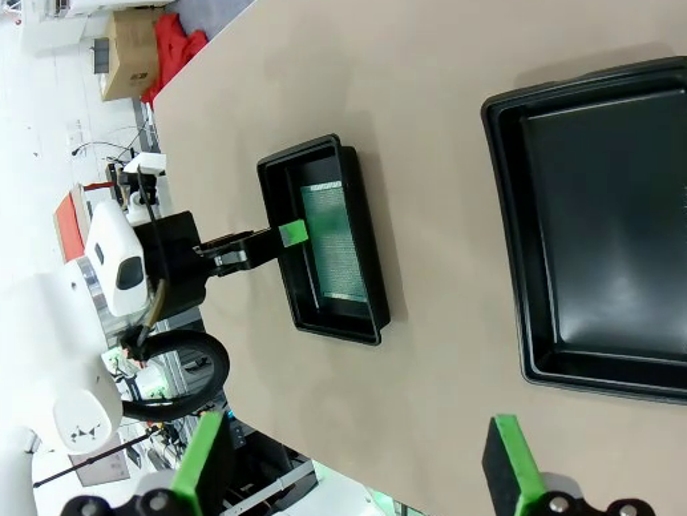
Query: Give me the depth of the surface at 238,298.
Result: Maybe 680 millimeters.
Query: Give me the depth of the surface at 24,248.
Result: Maybe 2656 millimeters.
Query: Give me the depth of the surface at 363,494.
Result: Maybe 794 millimeters.
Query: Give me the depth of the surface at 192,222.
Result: Maybe 419 millimeters.
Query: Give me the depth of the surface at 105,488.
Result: Maybe 2585 millimeters.
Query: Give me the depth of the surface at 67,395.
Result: Maybe 328 millimeters.
